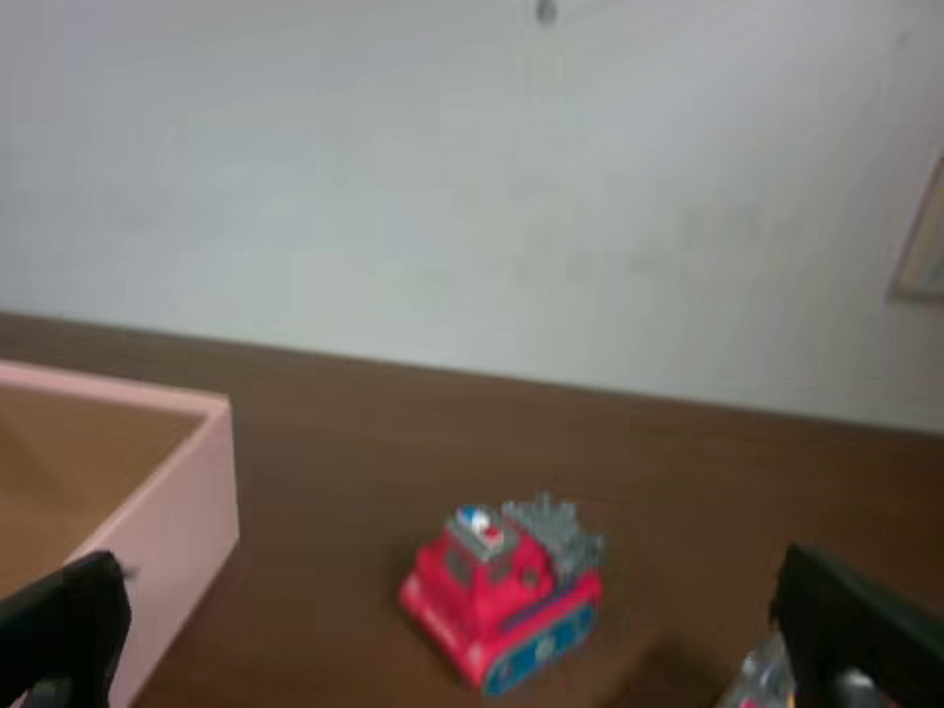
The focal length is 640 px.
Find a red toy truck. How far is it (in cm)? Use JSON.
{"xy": [504, 583], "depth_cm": 31.2}
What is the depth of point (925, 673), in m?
0.06
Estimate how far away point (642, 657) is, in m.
0.35
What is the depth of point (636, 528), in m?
0.45
